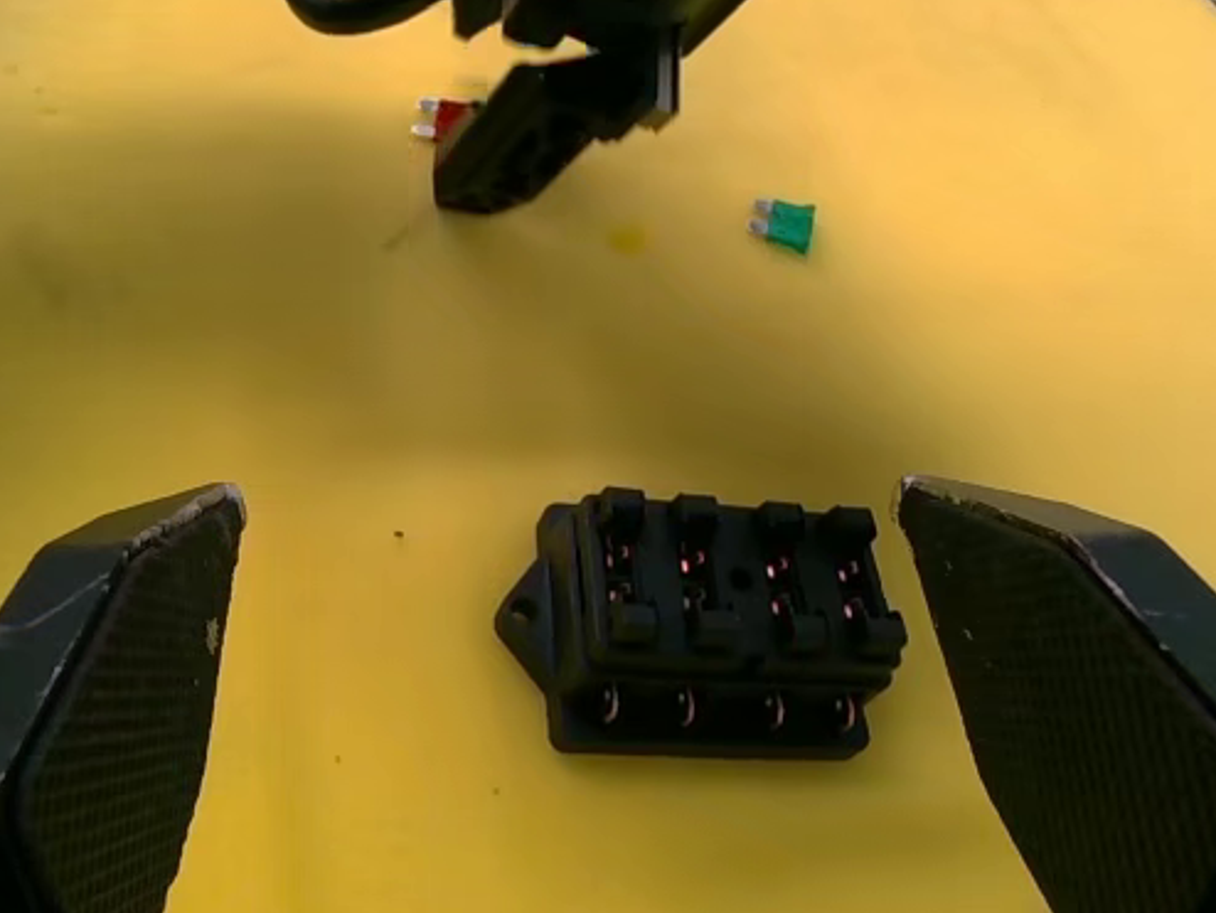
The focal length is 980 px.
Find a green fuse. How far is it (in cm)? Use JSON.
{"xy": [781, 225], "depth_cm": 28.7}
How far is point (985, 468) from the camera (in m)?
0.25
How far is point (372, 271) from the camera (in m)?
0.24
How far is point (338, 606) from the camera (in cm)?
19.1
